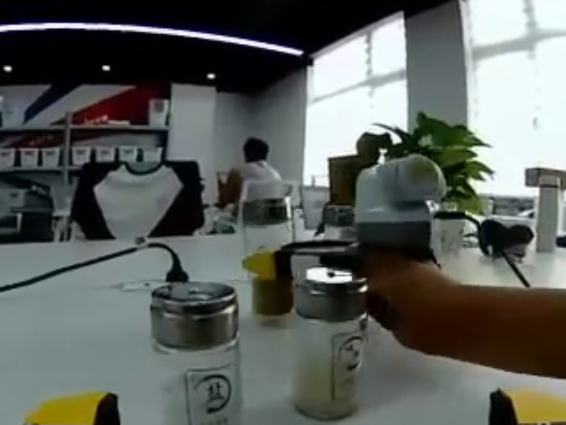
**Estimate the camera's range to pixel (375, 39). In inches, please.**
Roughly 133.6 in.

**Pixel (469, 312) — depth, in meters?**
Roughly 0.221 m.

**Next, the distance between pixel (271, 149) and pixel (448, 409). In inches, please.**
Roughly 198.7 in.

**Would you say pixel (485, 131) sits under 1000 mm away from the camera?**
No.

